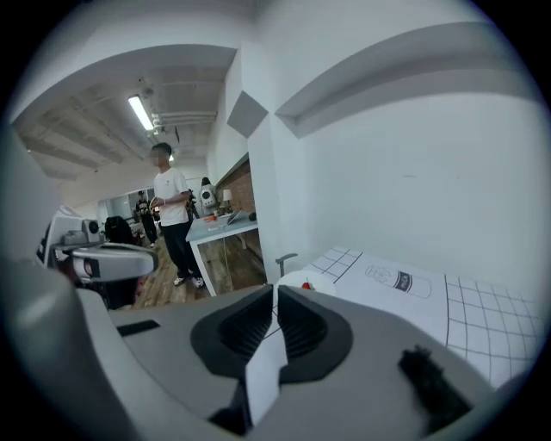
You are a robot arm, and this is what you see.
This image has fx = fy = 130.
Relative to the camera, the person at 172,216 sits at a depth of 113 centimetres.
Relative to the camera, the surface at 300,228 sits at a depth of 85 centimetres.
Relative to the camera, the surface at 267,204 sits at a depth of 88 centimetres.
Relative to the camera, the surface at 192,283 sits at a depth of 143 centimetres.
